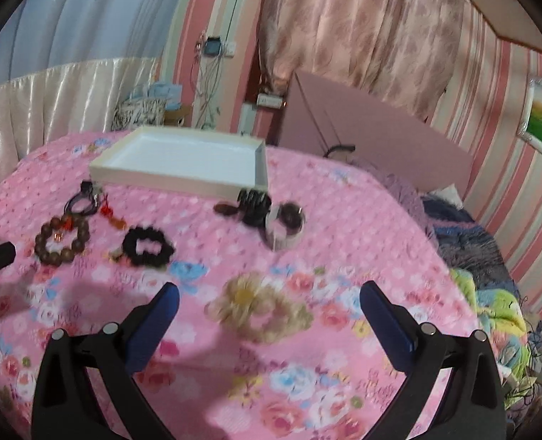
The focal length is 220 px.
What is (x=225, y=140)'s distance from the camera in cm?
51.3

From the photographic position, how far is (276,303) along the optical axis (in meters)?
0.203

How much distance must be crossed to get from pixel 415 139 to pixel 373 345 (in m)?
1.619

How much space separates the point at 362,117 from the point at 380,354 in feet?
4.380

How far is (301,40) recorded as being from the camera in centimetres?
90.3

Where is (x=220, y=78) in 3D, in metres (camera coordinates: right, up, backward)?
(-0.283, 0.806, -1.038)

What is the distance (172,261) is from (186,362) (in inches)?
4.58

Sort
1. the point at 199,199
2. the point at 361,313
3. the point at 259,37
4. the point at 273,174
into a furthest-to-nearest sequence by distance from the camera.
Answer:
the point at 259,37 → the point at 273,174 → the point at 199,199 → the point at 361,313

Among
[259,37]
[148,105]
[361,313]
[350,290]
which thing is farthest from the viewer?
[259,37]

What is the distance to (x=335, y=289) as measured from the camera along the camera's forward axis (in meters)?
0.249

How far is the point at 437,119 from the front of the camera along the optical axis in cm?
126.6

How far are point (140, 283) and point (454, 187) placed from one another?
2.176 m

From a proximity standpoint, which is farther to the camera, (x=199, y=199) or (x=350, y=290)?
(x=199, y=199)

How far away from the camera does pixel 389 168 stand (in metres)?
1.349

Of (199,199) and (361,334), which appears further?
(199,199)

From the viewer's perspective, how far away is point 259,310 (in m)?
0.191

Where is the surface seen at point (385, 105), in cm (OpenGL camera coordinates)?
(75.4, 74.9, -116.0)

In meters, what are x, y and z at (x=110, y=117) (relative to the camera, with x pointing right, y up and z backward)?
(-0.592, 0.379, -0.586)

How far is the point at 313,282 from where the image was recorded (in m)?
0.252

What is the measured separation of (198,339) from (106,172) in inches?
12.32

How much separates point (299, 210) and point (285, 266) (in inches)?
3.40

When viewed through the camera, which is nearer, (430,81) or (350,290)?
(350,290)

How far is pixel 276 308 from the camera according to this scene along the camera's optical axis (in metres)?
0.200
